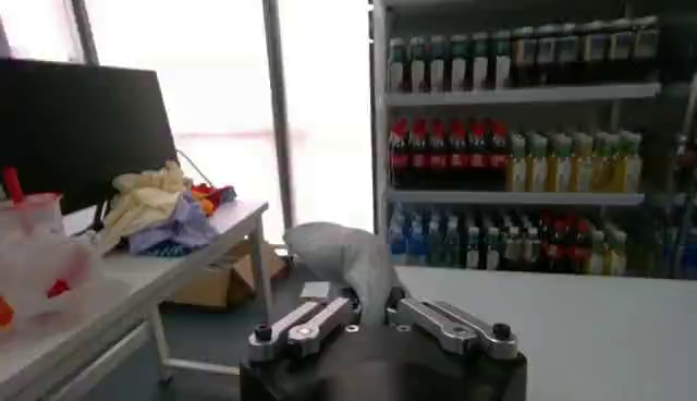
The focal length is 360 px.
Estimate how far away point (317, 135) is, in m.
2.08
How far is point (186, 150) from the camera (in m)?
2.29
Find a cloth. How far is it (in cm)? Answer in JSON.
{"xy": [150, 190], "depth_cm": 85.0}
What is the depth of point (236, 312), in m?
1.89
